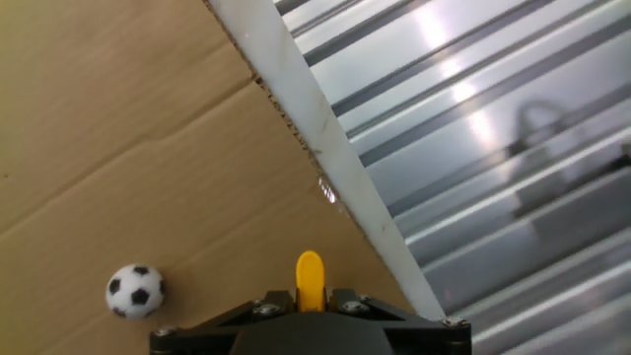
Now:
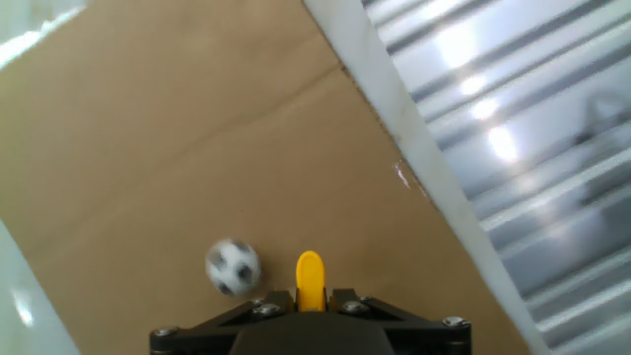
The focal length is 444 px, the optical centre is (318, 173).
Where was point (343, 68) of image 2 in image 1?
[258, 80]
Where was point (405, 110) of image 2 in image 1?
[327, 124]
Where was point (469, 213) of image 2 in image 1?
[393, 229]
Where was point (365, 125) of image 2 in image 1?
[285, 139]
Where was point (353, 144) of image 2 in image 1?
[273, 159]
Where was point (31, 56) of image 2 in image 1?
out of view
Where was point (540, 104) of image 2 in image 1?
[469, 113]
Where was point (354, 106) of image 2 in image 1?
[273, 118]
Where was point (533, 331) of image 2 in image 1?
hidden
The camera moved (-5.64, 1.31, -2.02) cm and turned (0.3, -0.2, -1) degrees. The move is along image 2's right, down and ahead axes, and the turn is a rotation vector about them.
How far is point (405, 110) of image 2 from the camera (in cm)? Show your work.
Same point in image 1: (327, 124)
Lens distortion: small
Without the rotation = (327, 124) rotated by (-0.3, 0.2, 1) degrees = (329, 127)
Parallax in x = 329 − 405 = -76 px
Pixels from centre = 329 − 318 = 11 px
Depth = (focal length × move right − pixels from centre × move ahead) / parallax = (444 × (-5.64) − 11 × (-2.02)) / (-76) = (-2504.16 − (-22.22)) / (-76) = -2481.94 / (-76) = 32.7 cm
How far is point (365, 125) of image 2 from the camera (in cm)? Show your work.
Same point in image 1: (285, 139)
Lens distortion: small
Without the rotation = (285, 139) rotated by (-0.3, 0.2, 1) degrees = (287, 141)
Parallax in x = 287 − 365 = -78 px
Pixels from centre = 287 − 318 = -31 px
Depth = (focal length × move right − pixels from centre × move ahead) / parallax = (444 × (-5.64) − (-31) × (-2.02)) / (-78) = (-2504.16 − 62.62) / (-78) = -2566.78 / (-78) = 32.9 cm
